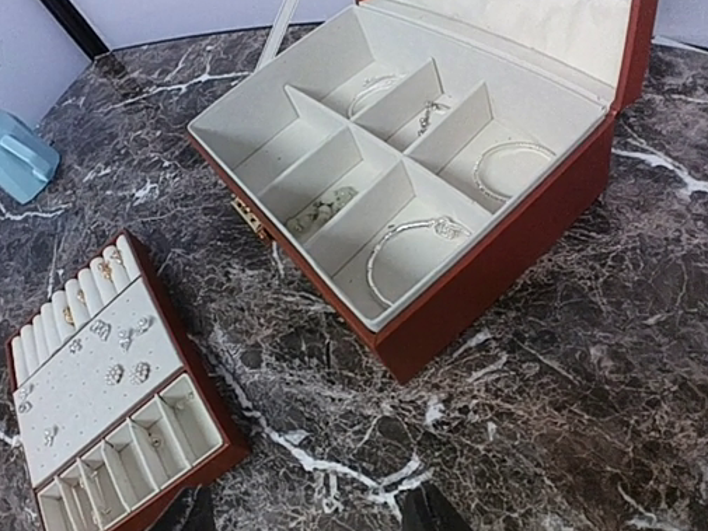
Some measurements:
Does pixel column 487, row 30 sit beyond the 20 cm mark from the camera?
yes

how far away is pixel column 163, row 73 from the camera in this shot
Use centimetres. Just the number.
53.1

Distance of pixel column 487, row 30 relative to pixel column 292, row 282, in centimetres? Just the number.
20.5

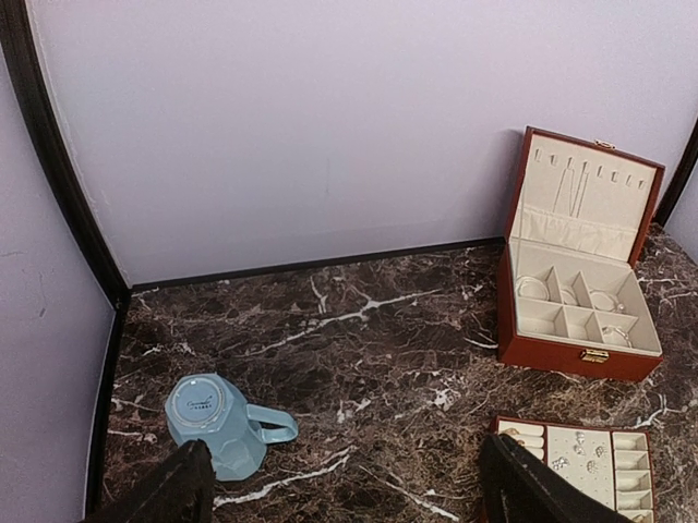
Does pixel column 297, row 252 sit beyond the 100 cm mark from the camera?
no

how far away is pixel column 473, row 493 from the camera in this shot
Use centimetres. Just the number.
31.4

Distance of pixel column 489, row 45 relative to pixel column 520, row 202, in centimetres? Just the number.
22.6

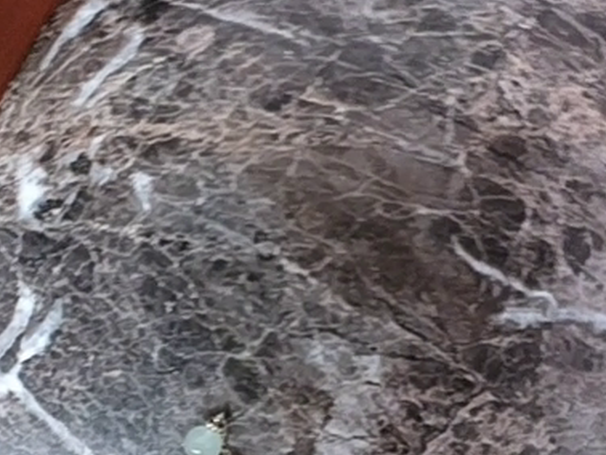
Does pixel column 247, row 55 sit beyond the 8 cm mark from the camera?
yes

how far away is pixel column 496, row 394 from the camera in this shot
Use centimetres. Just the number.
11.0

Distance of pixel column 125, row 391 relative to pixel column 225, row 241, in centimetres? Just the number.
4.2

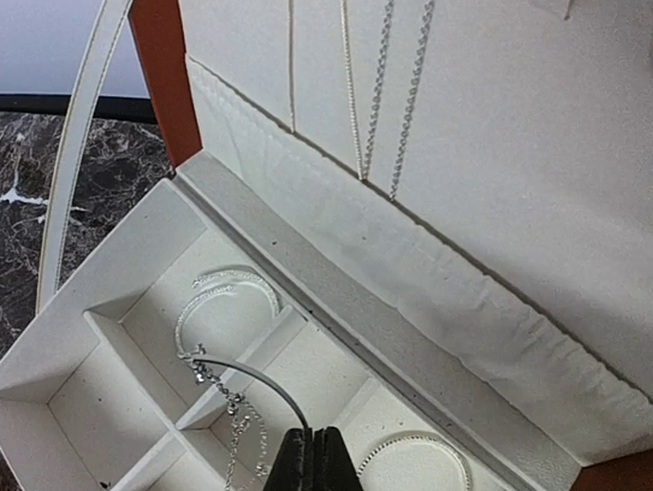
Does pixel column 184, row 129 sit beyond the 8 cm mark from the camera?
yes

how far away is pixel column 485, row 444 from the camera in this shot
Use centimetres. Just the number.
13.1

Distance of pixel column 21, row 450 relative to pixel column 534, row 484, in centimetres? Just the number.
23.8

